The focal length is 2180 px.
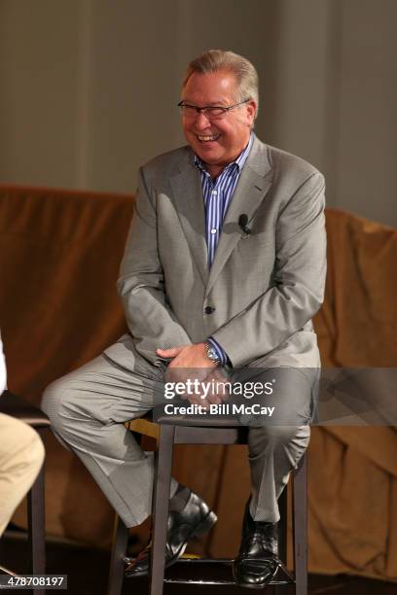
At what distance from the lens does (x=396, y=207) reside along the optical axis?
11.0 m

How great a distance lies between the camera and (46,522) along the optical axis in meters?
7.91

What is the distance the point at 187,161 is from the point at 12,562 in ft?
5.45

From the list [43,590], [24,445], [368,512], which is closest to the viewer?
[24,445]

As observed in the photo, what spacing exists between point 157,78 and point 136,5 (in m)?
0.41

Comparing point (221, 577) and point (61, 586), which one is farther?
point (221, 577)

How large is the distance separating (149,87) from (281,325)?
20.7 feet

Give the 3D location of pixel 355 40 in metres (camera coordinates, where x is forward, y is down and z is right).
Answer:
(10.98, -1.29, 0.79)

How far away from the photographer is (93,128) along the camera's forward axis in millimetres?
12305

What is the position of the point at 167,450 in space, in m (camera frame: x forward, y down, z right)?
(5.68, 0.40, -0.08)

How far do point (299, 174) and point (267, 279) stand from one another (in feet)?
1.06

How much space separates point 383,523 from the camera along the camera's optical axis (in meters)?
7.30

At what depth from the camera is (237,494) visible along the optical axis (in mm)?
7527

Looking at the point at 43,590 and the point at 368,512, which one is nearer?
the point at 43,590

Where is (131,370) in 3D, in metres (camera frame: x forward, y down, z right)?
(6.13, 0.21, -0.19)

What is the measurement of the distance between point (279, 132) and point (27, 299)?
12.5ft

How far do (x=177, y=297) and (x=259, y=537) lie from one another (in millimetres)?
795

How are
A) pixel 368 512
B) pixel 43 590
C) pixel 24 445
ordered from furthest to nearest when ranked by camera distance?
1. pixel 368 512
2. pixel 43 590
3. pixel 24 445

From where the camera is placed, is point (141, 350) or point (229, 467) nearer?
point (141, 350)

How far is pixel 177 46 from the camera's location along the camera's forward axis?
1189cm

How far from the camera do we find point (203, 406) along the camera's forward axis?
18.9 ft

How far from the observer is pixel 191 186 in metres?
6.34

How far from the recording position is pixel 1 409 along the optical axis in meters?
5.63
